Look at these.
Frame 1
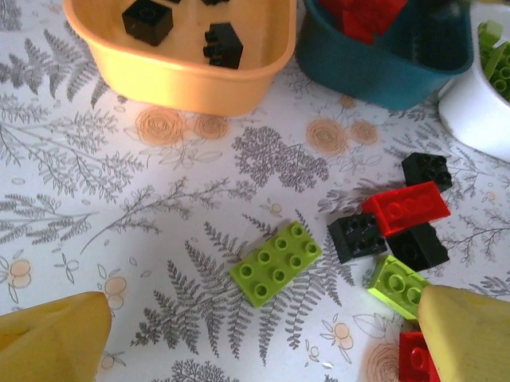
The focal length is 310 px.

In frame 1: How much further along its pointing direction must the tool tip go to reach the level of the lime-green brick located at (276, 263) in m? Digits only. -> 0.103
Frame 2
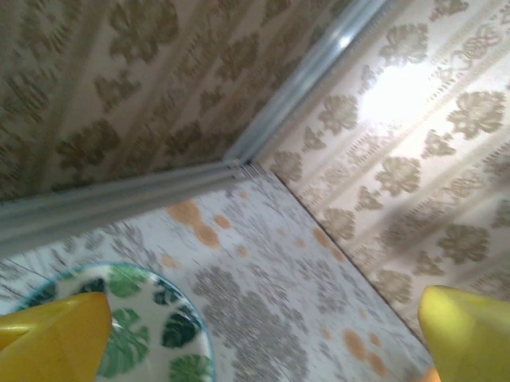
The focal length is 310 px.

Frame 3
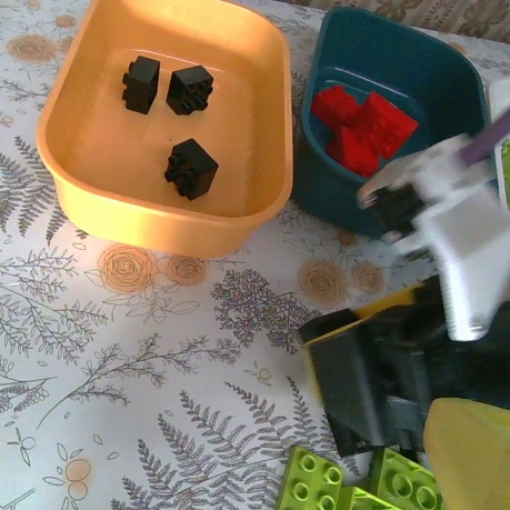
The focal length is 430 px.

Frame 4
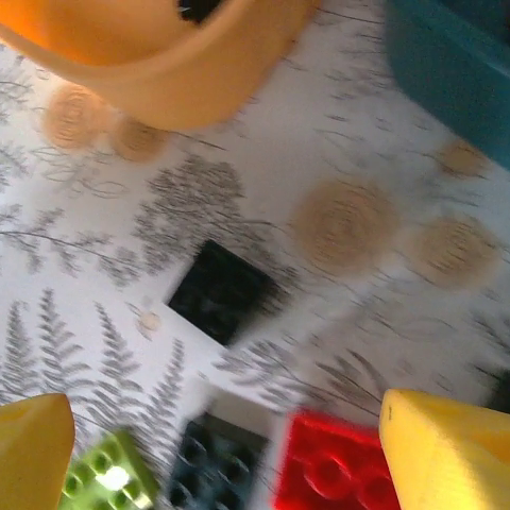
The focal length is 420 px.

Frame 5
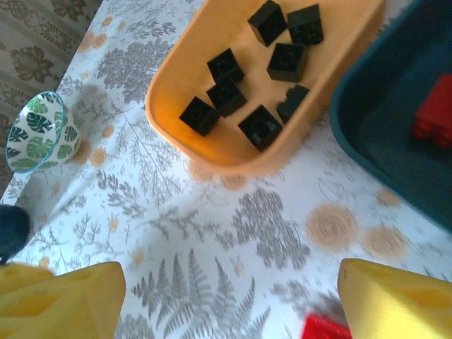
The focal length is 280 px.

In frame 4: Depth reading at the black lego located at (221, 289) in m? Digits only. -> 0.158
